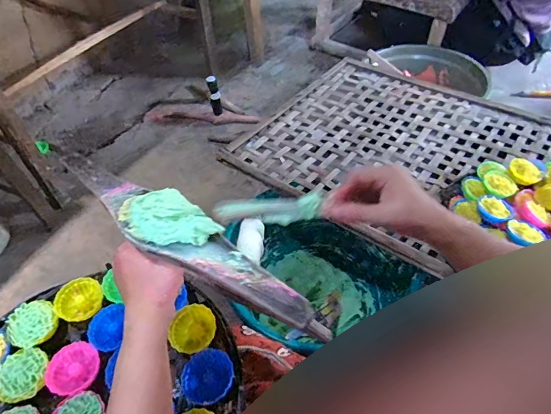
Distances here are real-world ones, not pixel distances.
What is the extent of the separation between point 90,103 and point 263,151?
39.21 inches

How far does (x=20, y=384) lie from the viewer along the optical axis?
0.448 meters

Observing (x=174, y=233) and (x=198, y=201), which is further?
(x=198, y=201)

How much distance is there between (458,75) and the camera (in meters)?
1.310

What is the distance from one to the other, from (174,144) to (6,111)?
482 millimetres

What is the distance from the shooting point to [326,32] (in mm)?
1627

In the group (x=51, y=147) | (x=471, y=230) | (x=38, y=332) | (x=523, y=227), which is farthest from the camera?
(x=51, y=147)

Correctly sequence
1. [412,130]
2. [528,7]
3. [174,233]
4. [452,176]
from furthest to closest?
[528,7] > [412,130] > [452,176] > [174,233]

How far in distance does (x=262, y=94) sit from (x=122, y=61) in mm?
704

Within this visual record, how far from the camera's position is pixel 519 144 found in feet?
2.986

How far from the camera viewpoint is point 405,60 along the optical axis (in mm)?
1387

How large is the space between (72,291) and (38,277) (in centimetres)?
58.9

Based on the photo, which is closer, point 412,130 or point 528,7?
point 412,130

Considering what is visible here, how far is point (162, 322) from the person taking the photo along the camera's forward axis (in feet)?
1.097

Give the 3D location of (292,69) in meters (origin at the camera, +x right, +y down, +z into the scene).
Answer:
(0.070, -0.571, 1.561)

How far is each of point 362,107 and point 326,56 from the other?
2.274 ft

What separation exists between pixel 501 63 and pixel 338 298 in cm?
114.0

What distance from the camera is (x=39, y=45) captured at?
1.415 metres

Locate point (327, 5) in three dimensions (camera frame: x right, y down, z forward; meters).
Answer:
(0.209, -0.814, 1.519)

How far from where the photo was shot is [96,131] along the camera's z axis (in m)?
1.444

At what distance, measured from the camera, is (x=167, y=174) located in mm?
1222

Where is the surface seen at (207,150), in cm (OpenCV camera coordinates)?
(-22.7, -19.1, 126.0)

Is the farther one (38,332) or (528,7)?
(528,7)
